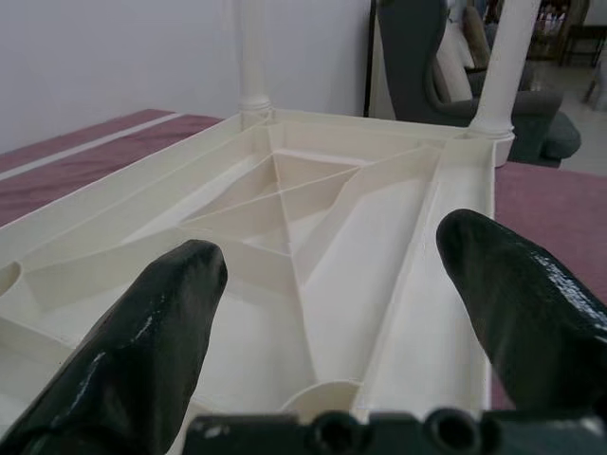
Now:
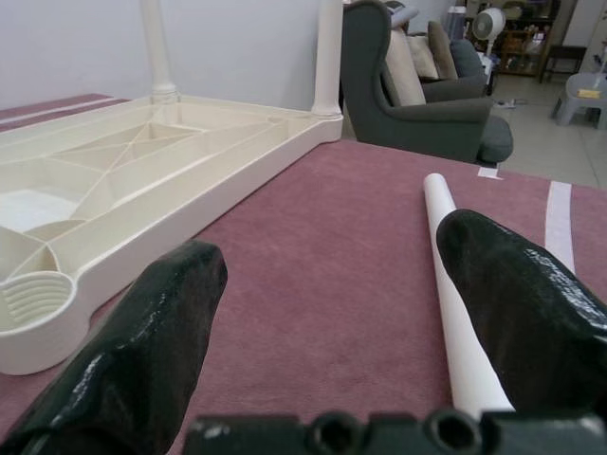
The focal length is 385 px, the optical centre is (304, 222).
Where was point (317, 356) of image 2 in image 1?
out of view
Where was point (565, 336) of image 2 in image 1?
on the gripper
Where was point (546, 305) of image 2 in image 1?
on the gripper
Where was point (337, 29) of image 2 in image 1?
[517, 23]
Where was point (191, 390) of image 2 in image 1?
on the gripper
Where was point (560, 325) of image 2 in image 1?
on the gripper
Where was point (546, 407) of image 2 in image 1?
on the gripper
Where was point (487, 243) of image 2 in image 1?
on the gripper
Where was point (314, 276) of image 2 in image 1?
out of view
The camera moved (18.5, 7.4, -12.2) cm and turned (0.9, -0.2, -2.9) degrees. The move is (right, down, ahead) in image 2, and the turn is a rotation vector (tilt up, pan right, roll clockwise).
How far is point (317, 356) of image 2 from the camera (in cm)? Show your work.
In image 1: out of view, so can't triangulate
Depth by eye ≈ 24.3 cm
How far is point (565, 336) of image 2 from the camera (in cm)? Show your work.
In image 1: it moves with the camera, so can't triangulate
Depth by eye ≈ 6.0 cm
